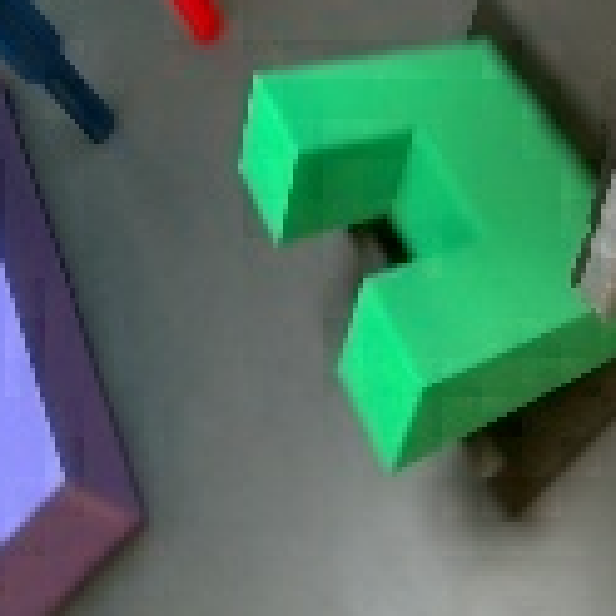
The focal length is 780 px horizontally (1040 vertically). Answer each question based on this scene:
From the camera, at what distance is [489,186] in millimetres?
246

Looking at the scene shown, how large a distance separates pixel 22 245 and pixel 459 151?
20.2 centimetres

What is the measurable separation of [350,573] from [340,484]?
2.5 cm

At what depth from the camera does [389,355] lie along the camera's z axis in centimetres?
20.7

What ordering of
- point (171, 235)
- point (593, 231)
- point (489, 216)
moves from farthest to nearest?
point (171, 235) > point (489, 216) > point (593, 231)

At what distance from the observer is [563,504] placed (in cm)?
26.5

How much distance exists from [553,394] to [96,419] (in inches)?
7.23

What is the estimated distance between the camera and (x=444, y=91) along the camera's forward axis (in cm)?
26.8

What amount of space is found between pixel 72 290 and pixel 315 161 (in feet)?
0.60

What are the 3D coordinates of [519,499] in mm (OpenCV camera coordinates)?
(72, 49, 264)

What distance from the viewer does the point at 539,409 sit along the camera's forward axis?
270 mm

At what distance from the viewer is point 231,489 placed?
31.8cm

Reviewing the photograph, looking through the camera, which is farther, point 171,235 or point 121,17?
point 121,17

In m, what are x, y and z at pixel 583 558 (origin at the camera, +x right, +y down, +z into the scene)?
(0.093, 0.063, 0.258)

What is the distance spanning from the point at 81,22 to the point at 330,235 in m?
0.19

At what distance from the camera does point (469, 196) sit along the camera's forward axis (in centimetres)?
24.1

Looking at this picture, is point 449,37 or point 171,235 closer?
point 449,37

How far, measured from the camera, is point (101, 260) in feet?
1.24

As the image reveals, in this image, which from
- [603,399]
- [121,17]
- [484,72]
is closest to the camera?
[603,399]

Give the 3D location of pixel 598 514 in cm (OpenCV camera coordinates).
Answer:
(9.9, 5.3, 26.0)

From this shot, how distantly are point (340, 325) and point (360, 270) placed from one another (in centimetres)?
1.9

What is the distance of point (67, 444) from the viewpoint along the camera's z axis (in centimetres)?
29.8
